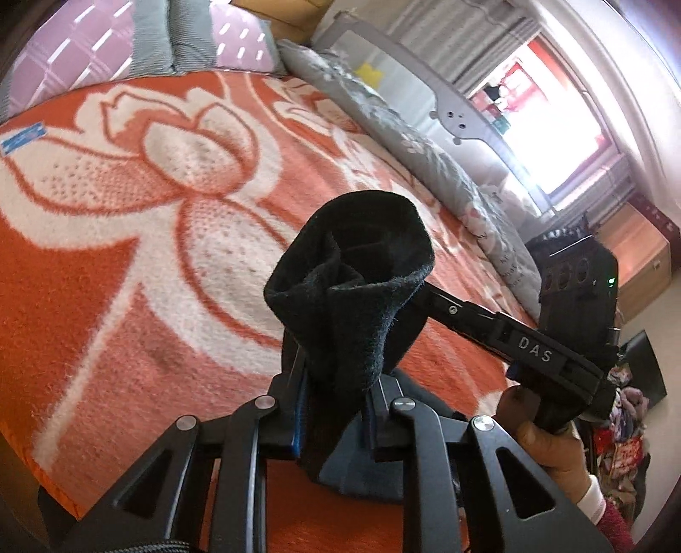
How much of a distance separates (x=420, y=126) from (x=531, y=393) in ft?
5.238

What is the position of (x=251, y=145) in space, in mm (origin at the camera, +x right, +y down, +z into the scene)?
(-154, -259, 420)

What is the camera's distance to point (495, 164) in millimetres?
1271

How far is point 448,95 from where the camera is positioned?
1.116 m

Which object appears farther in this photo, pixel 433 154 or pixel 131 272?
pixel 433 154

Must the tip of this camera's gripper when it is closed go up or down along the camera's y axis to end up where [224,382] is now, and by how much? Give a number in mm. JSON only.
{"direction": "down", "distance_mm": 51}

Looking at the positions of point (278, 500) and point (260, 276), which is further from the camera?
point (260, 276)

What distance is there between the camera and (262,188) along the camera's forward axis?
37.6cm

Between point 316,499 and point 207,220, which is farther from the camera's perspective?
point 207,220

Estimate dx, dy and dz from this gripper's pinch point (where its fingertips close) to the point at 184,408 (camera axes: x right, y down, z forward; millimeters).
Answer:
(-121, 65, 41)

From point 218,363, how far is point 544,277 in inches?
11.64

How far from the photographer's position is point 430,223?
0.729 metres

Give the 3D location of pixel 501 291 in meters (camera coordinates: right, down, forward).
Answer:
(0.632, 0.023, 0.848)

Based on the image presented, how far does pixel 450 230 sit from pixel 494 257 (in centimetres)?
28.2

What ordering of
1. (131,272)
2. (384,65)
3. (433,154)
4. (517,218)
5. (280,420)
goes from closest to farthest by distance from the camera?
(280,420), (131,272), (433,154), (384,65), (517,218)

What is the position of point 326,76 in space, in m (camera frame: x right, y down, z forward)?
(-0.031, -0.833, 0.804)

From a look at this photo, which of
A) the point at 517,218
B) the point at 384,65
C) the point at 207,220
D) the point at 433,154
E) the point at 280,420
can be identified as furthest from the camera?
the point at 517,218

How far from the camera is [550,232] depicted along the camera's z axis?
5.646 feet

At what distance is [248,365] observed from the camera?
23.1cm

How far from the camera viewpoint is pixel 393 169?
0.827 metres

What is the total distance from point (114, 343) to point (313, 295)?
0.193 metres

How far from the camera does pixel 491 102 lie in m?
1.517

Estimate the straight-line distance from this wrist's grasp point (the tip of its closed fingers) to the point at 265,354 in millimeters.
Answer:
141

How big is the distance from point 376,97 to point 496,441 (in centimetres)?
138.4

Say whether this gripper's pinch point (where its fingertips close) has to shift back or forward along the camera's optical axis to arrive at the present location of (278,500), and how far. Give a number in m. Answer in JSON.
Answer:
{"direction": "forward", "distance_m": 0.035}

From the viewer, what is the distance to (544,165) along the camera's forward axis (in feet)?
5.630

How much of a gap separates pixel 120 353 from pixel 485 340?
10.27 inches
